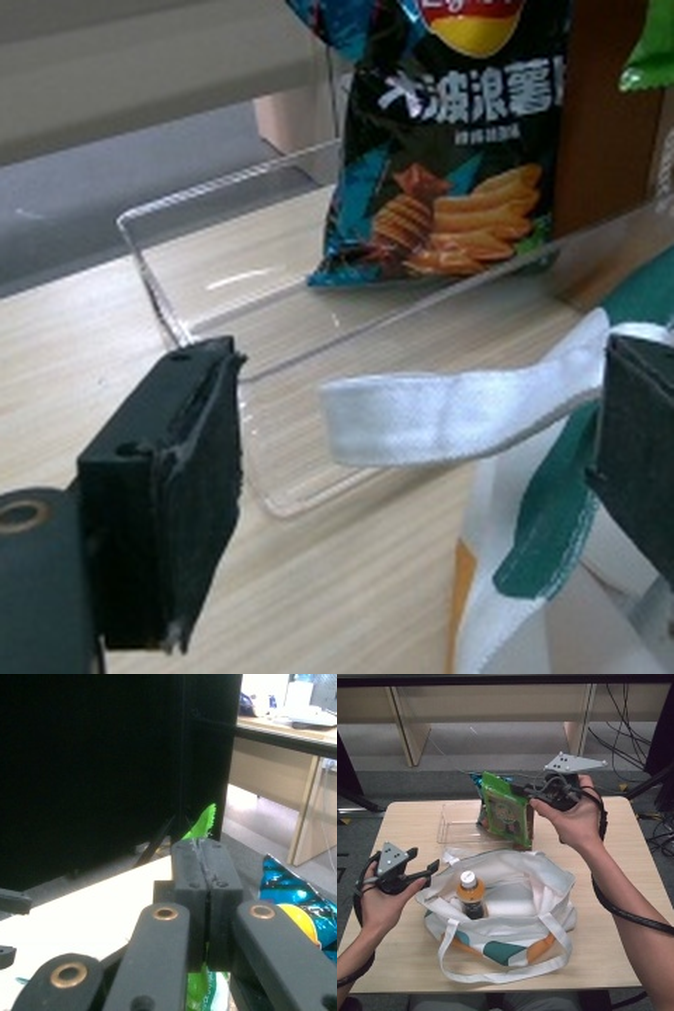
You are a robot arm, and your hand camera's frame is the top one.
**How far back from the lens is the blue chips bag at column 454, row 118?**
About 29.5 centimeters.

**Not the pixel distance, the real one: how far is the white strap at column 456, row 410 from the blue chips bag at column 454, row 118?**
About 17.3 centimeters.

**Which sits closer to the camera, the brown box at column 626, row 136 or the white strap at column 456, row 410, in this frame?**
The white strap.

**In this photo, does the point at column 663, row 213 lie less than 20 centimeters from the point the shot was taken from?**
No.

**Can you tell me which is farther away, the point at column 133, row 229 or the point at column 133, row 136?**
The point at column 133, row 136.

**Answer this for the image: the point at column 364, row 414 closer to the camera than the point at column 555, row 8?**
Yes.

